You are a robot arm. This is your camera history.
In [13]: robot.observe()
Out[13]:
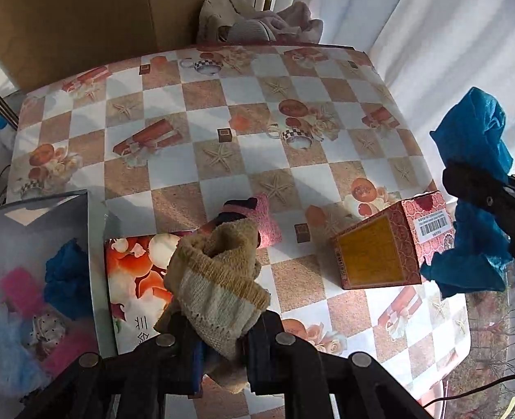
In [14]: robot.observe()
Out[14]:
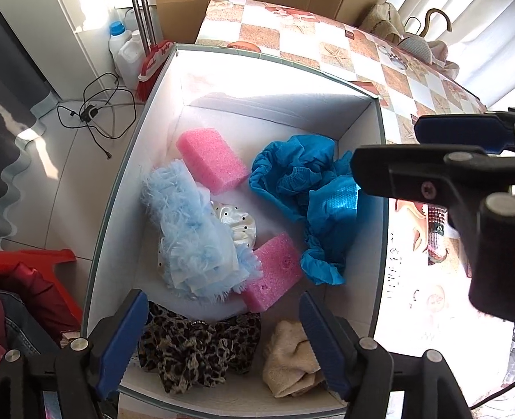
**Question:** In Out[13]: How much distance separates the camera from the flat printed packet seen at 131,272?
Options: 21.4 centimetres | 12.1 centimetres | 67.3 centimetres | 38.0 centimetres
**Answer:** 21.4 centimetres

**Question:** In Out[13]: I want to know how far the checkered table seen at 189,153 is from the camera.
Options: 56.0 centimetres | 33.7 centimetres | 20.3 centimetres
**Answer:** 33.7 centimetres

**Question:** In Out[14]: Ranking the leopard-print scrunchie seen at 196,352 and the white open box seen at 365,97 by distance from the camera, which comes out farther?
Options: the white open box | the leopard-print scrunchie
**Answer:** the white open box

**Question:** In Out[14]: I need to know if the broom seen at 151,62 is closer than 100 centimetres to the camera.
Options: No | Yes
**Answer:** Yes

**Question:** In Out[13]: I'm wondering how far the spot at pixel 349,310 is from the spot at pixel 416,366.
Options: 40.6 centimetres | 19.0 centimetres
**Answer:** 19.0 centimetres

